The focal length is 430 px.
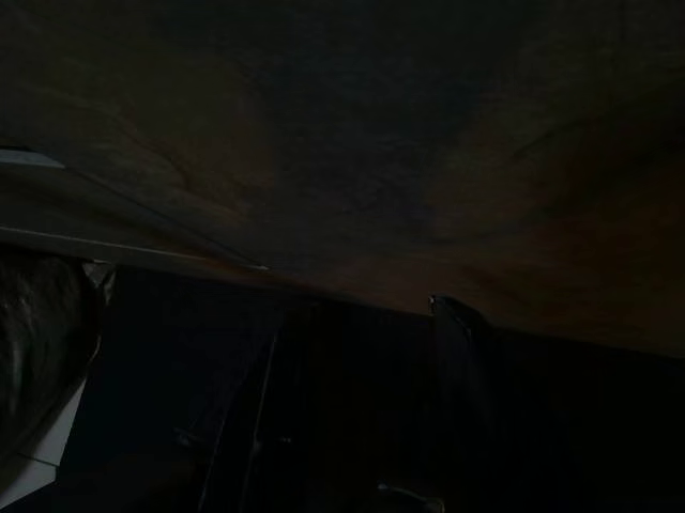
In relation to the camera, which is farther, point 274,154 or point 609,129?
point 274,154

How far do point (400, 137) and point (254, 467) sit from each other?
0.074 m

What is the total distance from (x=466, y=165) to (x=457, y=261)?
7.6cm

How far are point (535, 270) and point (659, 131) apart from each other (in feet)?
0.395

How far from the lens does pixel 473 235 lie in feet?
0.517

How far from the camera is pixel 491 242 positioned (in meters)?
0.162

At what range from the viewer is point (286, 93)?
9.4 centimetres

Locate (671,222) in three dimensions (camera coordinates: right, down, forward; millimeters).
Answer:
(80, -7, 105)

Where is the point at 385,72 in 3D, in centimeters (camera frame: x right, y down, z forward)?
(0.8, -3.4, 8.3)

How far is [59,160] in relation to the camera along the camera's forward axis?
6.41 inches

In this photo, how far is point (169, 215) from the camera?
0.689 ft

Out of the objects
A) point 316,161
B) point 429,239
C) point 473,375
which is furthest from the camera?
point 429,239

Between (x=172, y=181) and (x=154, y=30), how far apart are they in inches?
3.22

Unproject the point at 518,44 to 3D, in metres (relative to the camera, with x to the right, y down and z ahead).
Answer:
(0.028, -0.033, 0.068)

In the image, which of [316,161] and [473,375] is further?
[316,161]

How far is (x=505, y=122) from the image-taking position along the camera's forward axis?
0.089m

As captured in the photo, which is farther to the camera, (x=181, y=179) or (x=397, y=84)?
(x=181, y=179)

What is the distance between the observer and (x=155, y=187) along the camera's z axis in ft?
0.560

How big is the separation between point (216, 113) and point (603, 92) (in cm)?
8.4

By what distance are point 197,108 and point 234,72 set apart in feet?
0.067

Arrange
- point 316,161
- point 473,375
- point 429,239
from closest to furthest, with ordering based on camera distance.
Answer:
point 473,375, point 316,161, point 429,239

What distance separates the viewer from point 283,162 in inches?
4.98

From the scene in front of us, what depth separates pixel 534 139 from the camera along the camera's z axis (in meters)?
0.093
